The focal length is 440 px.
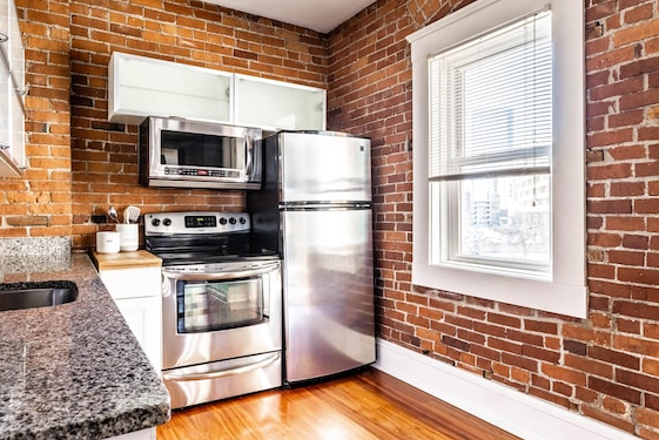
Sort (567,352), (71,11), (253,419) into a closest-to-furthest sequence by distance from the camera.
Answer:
(567,352), (253,419), (71,11)

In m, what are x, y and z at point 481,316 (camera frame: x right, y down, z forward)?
(0.82, 0.52, 2.39)

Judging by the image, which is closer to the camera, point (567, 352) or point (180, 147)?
point (567, 352)

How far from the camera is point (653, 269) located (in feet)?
5.56

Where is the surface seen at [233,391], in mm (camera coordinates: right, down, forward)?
(-573, 1020, 2596)

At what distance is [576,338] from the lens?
195 cm

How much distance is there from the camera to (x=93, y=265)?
2214 millimetres

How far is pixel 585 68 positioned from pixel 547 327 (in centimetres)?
117

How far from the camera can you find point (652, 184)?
170 cm

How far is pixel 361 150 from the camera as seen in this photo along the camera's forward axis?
9.92ft

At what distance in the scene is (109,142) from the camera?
2.88 metres

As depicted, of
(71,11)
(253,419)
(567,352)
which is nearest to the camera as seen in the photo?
(567,352)

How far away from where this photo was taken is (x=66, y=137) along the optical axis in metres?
2.60

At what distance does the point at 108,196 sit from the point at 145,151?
15.2 inches

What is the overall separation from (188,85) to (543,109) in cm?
208

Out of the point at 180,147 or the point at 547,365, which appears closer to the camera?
the point at 547,365

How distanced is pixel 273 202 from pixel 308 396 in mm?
1227

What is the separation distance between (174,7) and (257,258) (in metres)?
1.88

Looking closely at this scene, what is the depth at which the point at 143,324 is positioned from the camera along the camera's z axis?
239cm

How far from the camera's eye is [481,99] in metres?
2.48

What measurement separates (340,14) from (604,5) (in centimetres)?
196

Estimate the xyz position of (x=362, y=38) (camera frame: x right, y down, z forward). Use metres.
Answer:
(0.24, -1.35, 3.29)
